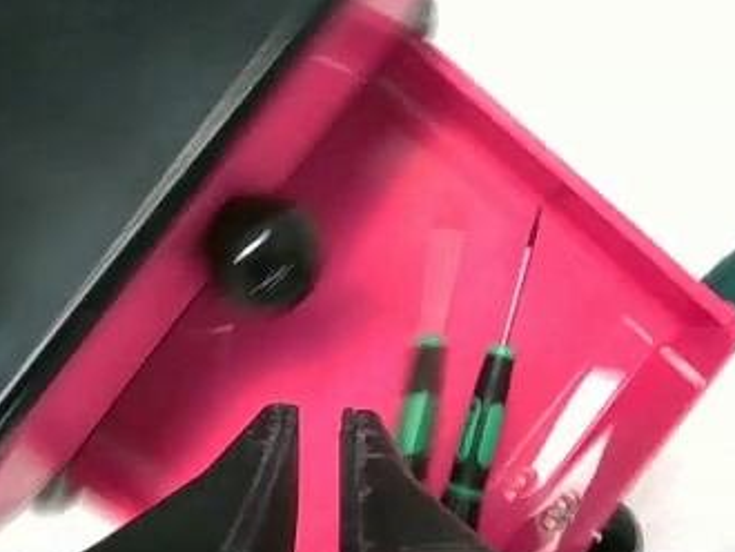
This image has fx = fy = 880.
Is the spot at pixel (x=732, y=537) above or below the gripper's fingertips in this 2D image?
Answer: below
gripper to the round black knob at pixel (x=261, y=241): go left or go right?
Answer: left
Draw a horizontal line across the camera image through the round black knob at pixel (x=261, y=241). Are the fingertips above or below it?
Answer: below
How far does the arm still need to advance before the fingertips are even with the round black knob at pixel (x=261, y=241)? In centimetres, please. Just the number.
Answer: 5.9
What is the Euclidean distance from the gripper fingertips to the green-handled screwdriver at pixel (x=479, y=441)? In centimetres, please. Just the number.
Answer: 14.8
